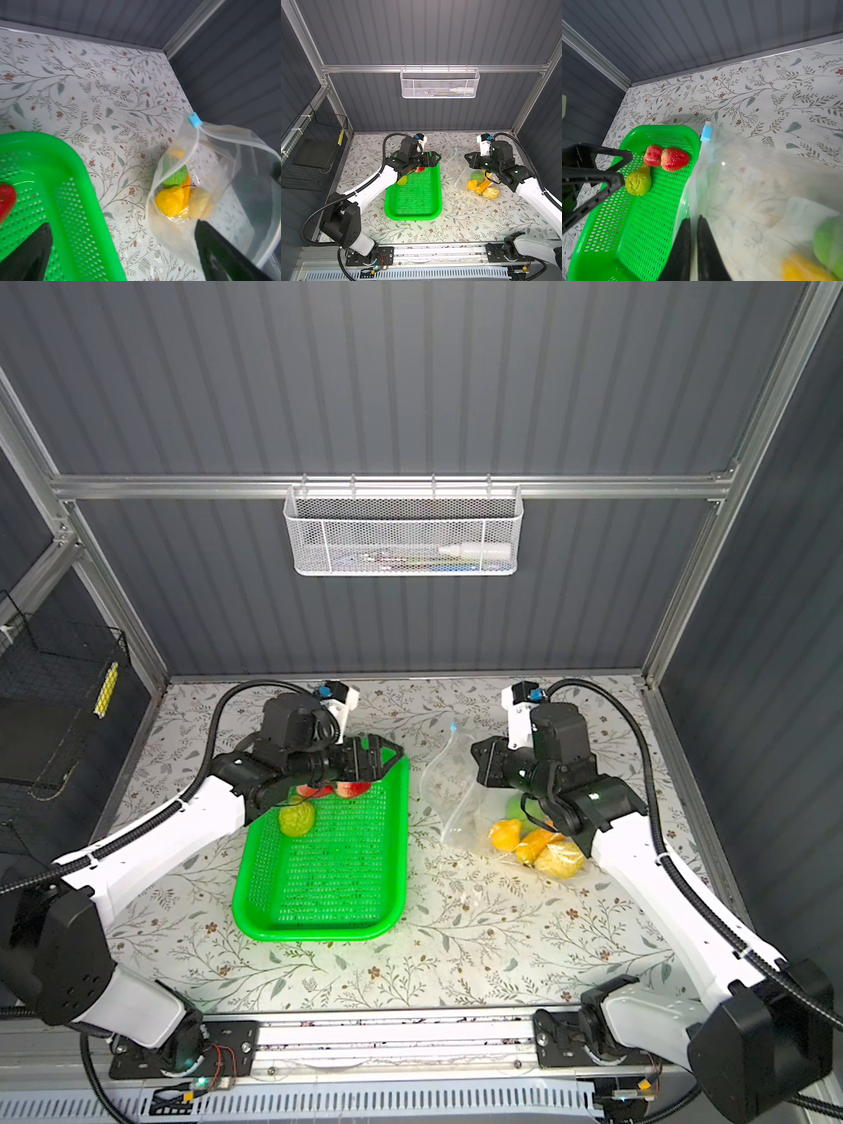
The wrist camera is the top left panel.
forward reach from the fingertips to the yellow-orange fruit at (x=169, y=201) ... 17.0 centimeters.
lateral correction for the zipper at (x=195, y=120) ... Right.
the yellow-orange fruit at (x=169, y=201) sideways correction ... 9.3 centimeters right.
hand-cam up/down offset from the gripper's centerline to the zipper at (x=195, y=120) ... 3.0 centimeters up.
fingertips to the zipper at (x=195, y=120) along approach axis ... 9.7 centimeters.
